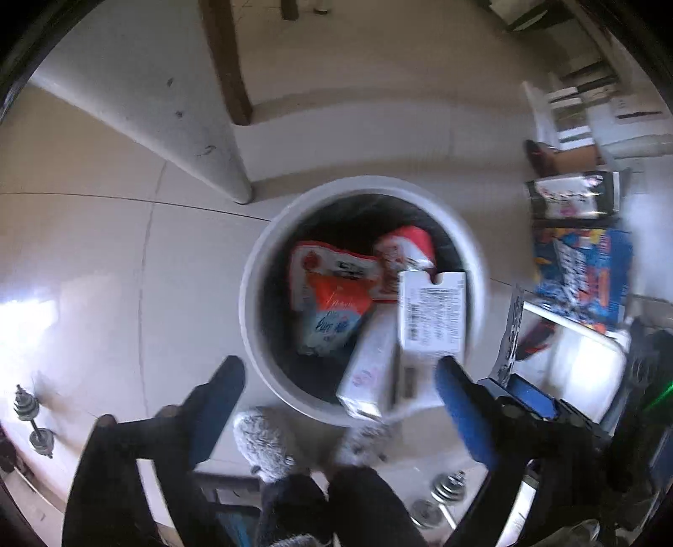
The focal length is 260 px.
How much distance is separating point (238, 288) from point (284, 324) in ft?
0.781

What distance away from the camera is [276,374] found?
9.23 inches

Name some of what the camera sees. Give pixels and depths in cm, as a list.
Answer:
- white table leg (202, 139): 15.4 cm
- milk carton (433, 312): 26.0 cm
- white round bin (253, 295): 21.5 cm

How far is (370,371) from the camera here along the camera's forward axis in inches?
9.19

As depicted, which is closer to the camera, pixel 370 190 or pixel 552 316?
pixel 370 190

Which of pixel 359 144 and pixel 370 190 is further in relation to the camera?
pixel 359 144

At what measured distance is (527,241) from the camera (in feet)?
1.969

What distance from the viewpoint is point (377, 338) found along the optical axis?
0.259 metres

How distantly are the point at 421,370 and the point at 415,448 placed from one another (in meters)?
0.554

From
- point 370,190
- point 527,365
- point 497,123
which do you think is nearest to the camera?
point 370,190

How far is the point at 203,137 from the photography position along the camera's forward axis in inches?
6.01

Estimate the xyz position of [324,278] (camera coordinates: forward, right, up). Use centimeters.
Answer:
(25.9, -1.4, 0.9)

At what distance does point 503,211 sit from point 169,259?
79.7 centimetres

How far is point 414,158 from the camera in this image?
0.493 metres

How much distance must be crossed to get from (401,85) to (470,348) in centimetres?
57.4

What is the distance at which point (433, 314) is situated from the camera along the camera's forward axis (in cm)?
26.0

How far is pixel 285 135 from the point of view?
0.433 metres

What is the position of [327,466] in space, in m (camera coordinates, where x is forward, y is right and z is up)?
(0.505, -0.026, -0.423)
